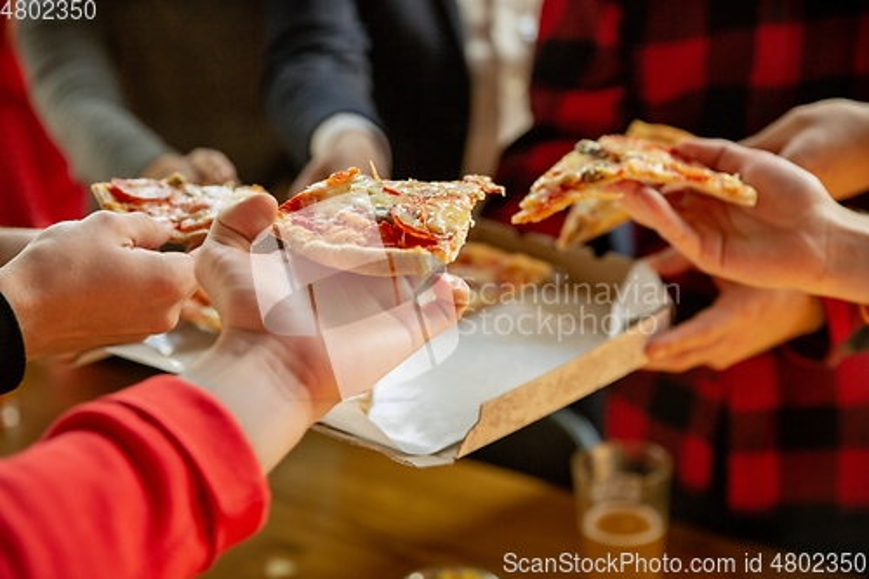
| the glass of drink at (623, 506) physical width (centimetres) | 6.8 |
| camera range to the glass of drink at (623, 506) (centimetres) | 73.4 |
| the pizza slice at (623, 167) z-depth (centimetres) | 68.8 |
